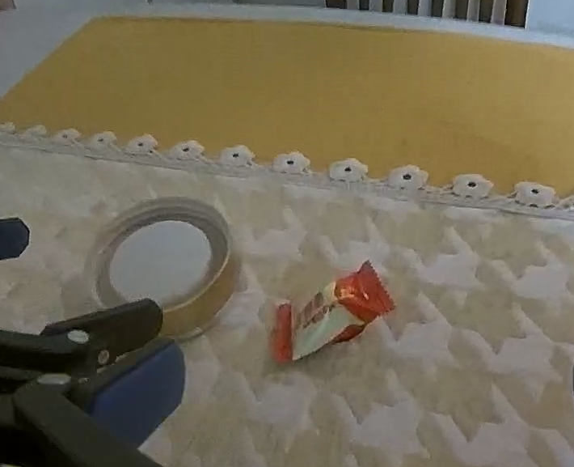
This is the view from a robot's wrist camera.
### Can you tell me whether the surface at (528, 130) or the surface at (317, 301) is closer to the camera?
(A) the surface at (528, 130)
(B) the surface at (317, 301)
B

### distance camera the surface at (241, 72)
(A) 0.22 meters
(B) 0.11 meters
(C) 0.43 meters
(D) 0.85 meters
C

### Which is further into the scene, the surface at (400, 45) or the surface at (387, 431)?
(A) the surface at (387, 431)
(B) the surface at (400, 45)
B

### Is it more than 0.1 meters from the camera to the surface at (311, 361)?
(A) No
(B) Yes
B

